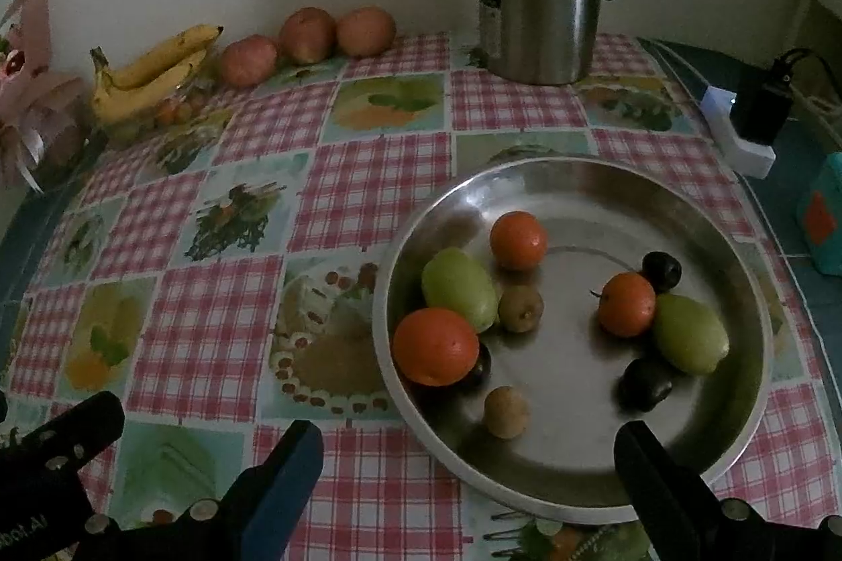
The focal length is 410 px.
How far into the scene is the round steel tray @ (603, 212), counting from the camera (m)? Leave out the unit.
0.279
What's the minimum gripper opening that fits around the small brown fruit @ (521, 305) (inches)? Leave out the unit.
1.0
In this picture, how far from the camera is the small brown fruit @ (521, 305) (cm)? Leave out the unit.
22.6
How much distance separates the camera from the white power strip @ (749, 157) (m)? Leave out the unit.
0.296
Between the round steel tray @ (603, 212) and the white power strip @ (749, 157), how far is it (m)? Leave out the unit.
0.180
